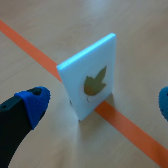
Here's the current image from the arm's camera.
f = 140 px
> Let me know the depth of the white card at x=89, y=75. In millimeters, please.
Approximately 127mm
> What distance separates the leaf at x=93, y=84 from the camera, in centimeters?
Approximately 14.2cm
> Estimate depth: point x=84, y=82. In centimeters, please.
Approximately 12.8cm
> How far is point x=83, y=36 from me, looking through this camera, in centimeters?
Approximately 27.1cm
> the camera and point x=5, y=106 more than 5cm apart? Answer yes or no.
Yes
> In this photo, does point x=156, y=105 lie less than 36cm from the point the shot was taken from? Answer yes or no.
Yes
